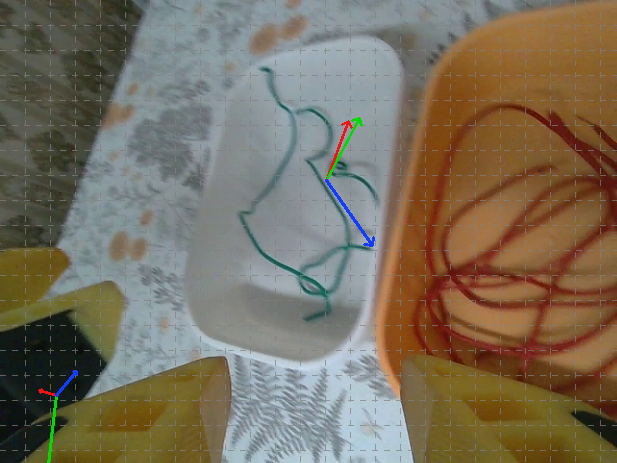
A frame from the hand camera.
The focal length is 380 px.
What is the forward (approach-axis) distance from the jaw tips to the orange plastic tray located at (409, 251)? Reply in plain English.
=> Roughly 140 millimeters ahead of the tips.
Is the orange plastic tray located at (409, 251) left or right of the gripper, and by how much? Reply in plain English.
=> 62 millimeters right or so.
